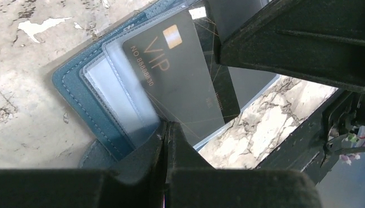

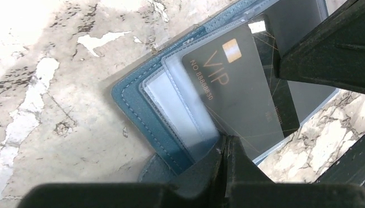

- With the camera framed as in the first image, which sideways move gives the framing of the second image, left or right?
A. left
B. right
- A. left
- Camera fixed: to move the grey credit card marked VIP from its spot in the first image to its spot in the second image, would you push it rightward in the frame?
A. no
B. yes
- B. yes
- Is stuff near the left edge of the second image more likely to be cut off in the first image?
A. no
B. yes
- B. yes
